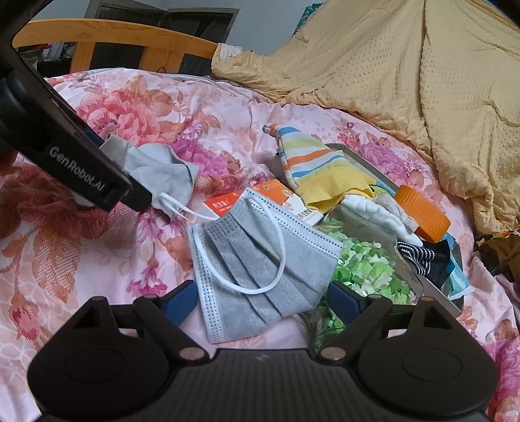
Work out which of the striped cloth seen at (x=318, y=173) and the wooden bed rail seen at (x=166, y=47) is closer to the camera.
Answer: the striped cloth
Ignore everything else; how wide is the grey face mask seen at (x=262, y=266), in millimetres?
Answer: roughly 106 millimetres
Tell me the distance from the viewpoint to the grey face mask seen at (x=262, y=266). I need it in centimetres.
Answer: roughly 15.0 centimetres
